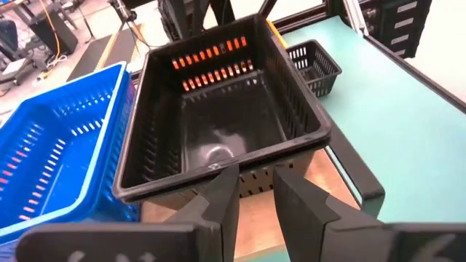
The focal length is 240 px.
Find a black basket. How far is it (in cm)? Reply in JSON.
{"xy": [227, 112], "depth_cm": 22.1}
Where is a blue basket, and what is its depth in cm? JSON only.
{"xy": [62, 132], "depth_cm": 24.0}
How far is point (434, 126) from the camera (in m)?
0.31
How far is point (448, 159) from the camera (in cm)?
28.2
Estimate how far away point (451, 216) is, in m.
0.24
